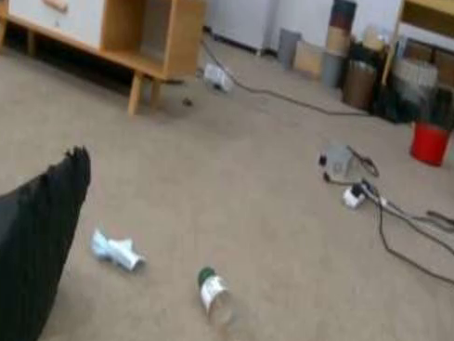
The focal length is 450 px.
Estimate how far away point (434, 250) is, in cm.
150.9
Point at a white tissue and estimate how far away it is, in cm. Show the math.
Pixel: (107, 249)
Edges: (92, 239), (144, 261)
Span in the image = √((144 − 92)² + (261 − 239)²) = 56 px
Real span ≈ 11.6 cm
Depth = focal length × real span ÷ span in the image = 450 × 11.6 ÷ 56 = 93.2 cm
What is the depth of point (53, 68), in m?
2.08
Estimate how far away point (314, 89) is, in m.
3.70
